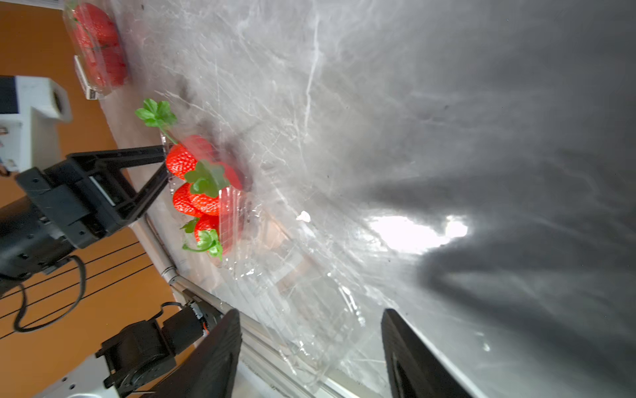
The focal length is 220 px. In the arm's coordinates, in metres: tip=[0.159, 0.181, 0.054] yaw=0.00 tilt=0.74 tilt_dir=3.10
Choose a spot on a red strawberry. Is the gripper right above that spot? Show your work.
Red strawberry: at (182, 203)
Where the gripper would land: (365, 266)
Gap right in the picture: about -0.171 m
Gap up in the picture: about -0.009 m, ignoring height (the point only appears above the landing spot because of the viewpoint)
Picture right, in the arm's axes = (cos(yaw), sin(yaw)) = (cos(0.00), sin(0.00)) = (1.000, 0.000)
Picture up, in the arm's axes = (-sin(yaw), cos(yaw)) = (0.000, 1.000)
Move = gap right * picture right + gap up * picture up = -0.171 * (1.000, 0.000) + (-0.009) * (0.000, 1.000) = (-0.171, -0.009) m
Goal = tip + move = (0.159, 0.181) + (-0.171, -0.009) = (-0.012, 0.172) m
Distance to move = sqrt((-0.171)^2 + (-0.009)^2) = 0.171 m
Lined up (within 0.02 m)? 0.171 >= 0.02, so no
